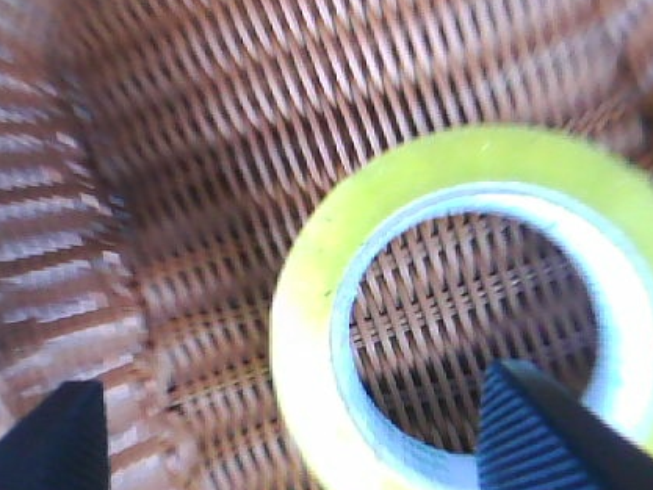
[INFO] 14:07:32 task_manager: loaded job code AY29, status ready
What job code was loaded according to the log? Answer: AY29
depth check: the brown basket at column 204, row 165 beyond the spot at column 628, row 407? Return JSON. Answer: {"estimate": true}
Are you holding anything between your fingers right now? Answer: No, my fingers are apart and don't appear to be gripping anything.
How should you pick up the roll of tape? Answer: Grip one side of the ring, with one finger inside the hole.
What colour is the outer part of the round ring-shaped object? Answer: The outer part of the ring is yellow.
